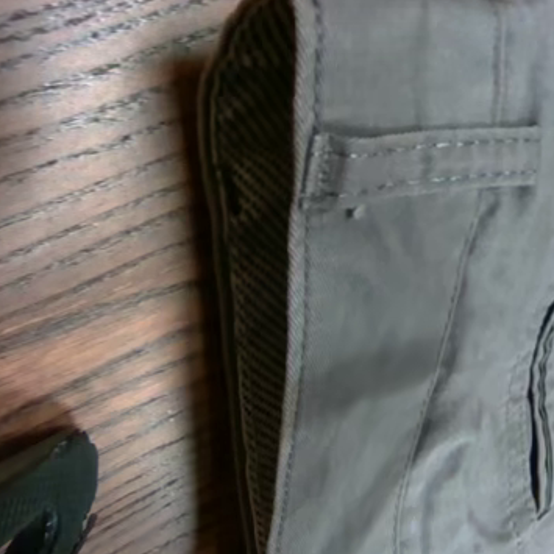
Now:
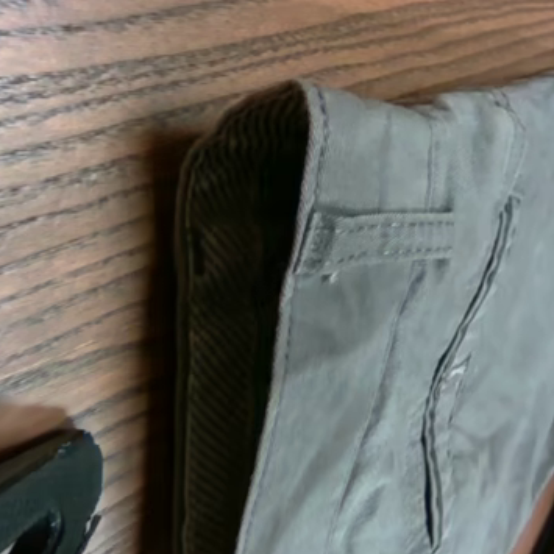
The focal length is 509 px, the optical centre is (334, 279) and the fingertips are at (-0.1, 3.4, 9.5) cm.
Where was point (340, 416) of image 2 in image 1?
[394, 368]
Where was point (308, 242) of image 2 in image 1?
[312, 171]
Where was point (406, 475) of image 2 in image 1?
[505, 433]
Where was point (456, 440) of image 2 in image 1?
out of view
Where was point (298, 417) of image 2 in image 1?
[334, 369]
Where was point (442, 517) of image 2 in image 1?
[552, 481]
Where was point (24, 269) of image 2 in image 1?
[49, 213]
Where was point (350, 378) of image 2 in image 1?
[399, 328]
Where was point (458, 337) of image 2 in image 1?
out of view
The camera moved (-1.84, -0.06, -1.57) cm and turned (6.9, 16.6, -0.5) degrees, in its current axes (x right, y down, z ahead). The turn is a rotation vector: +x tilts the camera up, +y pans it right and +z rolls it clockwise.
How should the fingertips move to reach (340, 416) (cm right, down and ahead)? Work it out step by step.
Match in image 1: (394, 368)
Lens distortion: small
With the camera's turn undone = (394, 368) rotated by (-6.9, -16.6, 0.5) degrees = (244, 434)
Disparity in x = 244 - 340 = -96 px
Pixels from centre = 244 - 334 = -90 px
Depth = (focal length * move right - pixels from centre * move ahead) / disparity = (509 * (-1.84) - (-90) * (-1.57)) / (-96) = (-936.56 - 141.3) / (-96) = -1077.86 / (-96) = 11.2 cm
Right of the camera = (x - centre x) * depth / focal length = (340 - 334) * 11.2 / 509 = 0.1 cm
Down from the camera = (y - centre y) * depth / focal length = (416 - 279) * 11.2 / 509 = 3.0 cm
Offset = (right, down, depth) - fingertips = (0.1, 3.0, 11.2) - (-0.1, 3.4, 9.5) = (0.2, -0.4, 1.7) cm
If I closed now, would that point be between the fingertips? no
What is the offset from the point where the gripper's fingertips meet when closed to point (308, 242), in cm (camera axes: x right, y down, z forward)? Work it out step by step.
Match in image 1: (312, 171)
Lens distortion: small
With the camera's turn undone = (312, 171) rotated by (-6.9, -16.6, 0.5) degrees = (160, 229)
Disparity in x = 160 - 308 = -148 px
Pixels from centre = 160 - 334 = -174 px
Depth = (focal length * move right - pixels from centre * move ahead) / disparity = (509 * (-1.84) - (-174) * (-1.57)) / (-148) = (-936.56 - 273.18) / (-148) = -1209.74 / (-148) = 8.2 cm
Right of the camera = (x - centre x) * depth / focal length = (308 - 334) * 8.2 / 509 = -0.4 cm
Down from the camera = (y - centre y) * depth / focal length = (242 - 279) * 8.2 / 509 = -0.6 cm
Offset = (right, down, depth) - fingertips = (-0.4, -0.6, 8.2) - (-0.1, 3.4, 9.5) = (-0.3, -4.0, -1.3) cm
If I closed now, would that point be between the fingertips? no
